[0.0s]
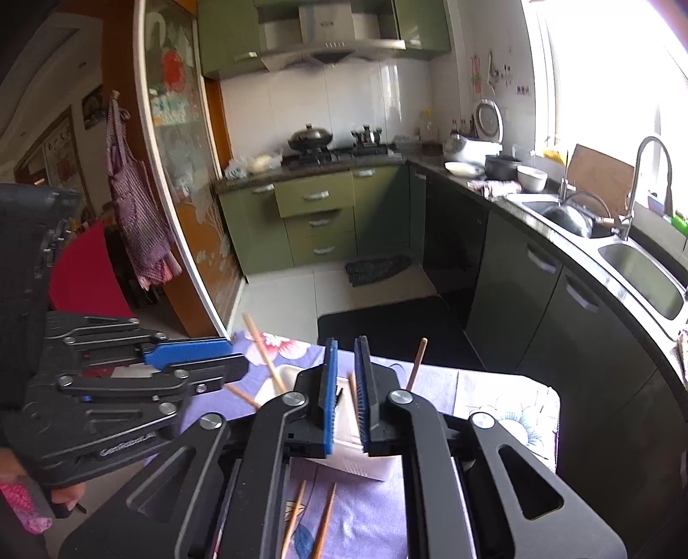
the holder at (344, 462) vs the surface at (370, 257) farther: the surface at (370, 257)
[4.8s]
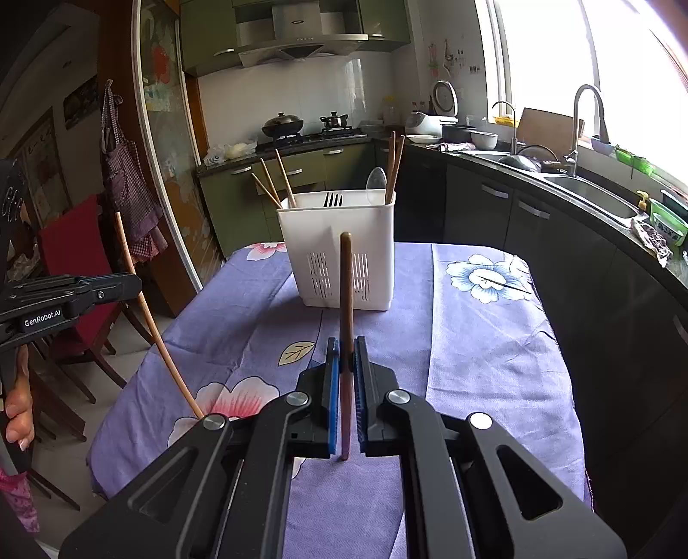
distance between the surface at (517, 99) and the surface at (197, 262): 221.1 cm
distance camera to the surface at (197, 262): 143.0 cm
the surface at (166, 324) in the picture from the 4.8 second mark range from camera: 148.5 cm
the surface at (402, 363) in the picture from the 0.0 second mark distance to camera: 43.5 cm
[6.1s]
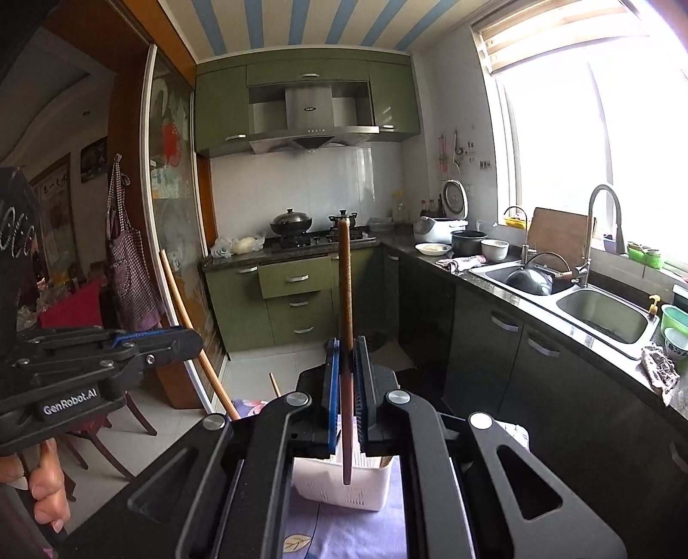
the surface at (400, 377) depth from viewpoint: 161.1 cm
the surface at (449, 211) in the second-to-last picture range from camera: 112.9 cm
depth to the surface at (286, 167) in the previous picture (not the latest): 158.1 cm
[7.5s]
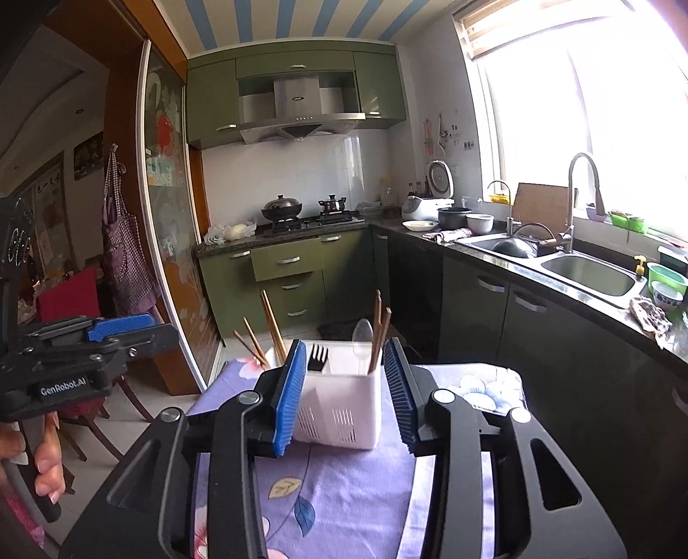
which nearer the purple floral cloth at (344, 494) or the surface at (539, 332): the purple floral cloth at (344, 494)
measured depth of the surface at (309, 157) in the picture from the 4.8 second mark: 159.1 cm
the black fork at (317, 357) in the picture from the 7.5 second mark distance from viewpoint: 34.6 cm
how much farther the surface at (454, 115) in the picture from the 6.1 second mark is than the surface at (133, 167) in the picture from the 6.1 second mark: 60.4 cm
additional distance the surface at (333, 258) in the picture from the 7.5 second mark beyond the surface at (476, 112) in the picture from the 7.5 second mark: 66.3 cm
